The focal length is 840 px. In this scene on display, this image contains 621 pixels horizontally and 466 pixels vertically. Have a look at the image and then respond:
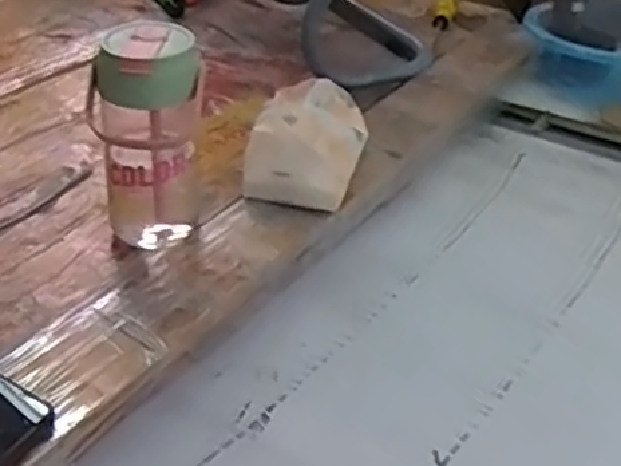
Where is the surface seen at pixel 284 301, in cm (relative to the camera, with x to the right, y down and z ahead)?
(-2.5, 6.2, 75.6)

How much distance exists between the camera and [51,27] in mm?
1141

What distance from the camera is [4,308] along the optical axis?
25.57 inches

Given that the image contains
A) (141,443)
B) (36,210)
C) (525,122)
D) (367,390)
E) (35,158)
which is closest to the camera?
(141,443)

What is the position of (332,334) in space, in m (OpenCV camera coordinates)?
(0.018, 0.086, 0.728)

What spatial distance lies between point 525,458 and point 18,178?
0.525 meters

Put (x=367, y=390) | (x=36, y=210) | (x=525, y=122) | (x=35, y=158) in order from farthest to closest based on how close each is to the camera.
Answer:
(x=525, y=122) > (x=35, y=158) > (x=36, y=210) > (x=367, y=390)

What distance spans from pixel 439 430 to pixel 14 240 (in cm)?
39.3

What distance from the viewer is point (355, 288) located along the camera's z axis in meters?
0.774

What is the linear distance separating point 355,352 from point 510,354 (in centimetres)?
12.6

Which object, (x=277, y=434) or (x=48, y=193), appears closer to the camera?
(x=277, y=434)

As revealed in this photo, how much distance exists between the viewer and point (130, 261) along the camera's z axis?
706 millimetres

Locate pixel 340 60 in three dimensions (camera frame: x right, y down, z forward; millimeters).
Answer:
(42, -247, 1201)

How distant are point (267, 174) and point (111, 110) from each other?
151 millimetres

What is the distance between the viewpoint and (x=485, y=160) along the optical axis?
97.7 centimetres

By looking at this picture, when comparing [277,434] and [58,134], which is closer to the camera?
[277,434]

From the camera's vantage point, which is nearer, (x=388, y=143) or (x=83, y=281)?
(x=83, y=281)

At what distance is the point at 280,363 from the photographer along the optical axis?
27.32 inches

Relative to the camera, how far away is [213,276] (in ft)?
2.262

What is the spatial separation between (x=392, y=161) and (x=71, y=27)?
0.554 metres

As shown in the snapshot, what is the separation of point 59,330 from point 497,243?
17.34 inches

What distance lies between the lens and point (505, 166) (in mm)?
970

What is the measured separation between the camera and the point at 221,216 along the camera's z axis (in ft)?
2.518
